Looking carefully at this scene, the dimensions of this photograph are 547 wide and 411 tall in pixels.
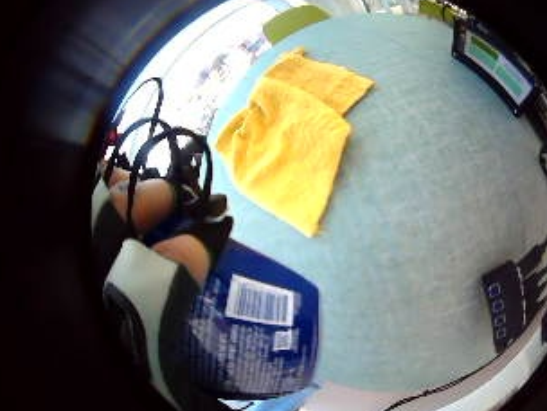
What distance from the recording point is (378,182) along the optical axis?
10.8 cm

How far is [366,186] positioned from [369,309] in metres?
0.129

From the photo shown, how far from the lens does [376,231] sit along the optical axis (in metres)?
0.107

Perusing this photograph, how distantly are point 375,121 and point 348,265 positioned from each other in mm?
154

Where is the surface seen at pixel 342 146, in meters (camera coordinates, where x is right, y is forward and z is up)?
(0.062, 0.121, 0.057)

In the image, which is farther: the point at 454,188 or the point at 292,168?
the point at 292,168

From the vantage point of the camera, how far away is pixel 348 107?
0.417 ft

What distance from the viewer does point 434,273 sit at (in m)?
0.062

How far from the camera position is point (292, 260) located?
0.172 metres

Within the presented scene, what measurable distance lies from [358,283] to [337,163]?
0.124 metres

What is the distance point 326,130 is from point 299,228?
0.352 ft

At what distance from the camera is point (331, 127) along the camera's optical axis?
0.124 metres

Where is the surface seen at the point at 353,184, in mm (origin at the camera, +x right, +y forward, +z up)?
(75, 125, 21)

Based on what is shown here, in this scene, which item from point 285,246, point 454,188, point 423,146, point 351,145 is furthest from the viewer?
point 285,246

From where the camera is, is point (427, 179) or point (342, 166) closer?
point (427, 179)

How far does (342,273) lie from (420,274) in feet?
0.259

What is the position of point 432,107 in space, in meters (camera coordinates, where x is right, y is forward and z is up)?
(0.146, 0.062, 0.110)

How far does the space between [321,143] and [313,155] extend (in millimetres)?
16

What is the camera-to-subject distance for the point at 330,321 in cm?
13.2

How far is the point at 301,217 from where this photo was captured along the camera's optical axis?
16.1cm

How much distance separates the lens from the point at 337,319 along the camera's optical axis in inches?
4.96

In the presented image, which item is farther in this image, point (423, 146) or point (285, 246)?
point (285, 246)

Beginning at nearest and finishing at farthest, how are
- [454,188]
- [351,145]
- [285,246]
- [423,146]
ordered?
[454,188], [423,146], [351,145], [285,246]
